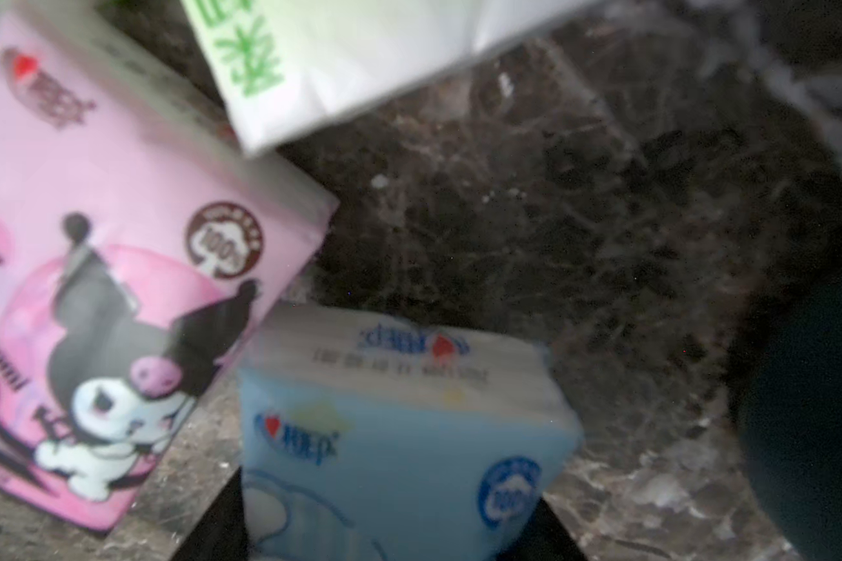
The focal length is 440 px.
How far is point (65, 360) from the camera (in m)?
0.066
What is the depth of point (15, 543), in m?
0.118
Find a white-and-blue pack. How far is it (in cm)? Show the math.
Position in the image: (401, 435)
Edge pixels: (242, 454), (572, 454)
Span in the image = 572 - 242 = 330 px
True span ≈ 4.7 cm
Distance = focal length × true span / span in the image = 440 × 4.7 / 330 = 6.3 cm
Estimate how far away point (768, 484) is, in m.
0.094
